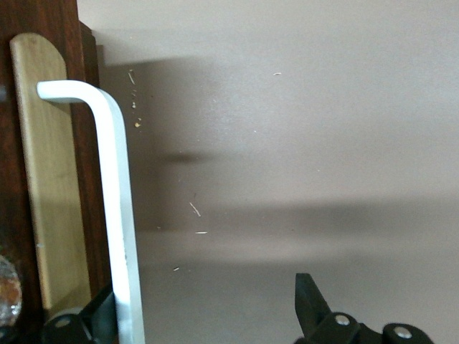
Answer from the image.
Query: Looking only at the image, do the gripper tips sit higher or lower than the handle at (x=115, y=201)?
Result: In the image, the gripper tips appear lower than the handle at (x=115, y=201).
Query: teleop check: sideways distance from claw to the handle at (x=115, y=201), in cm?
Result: It comes to 4.0 cm to the left.
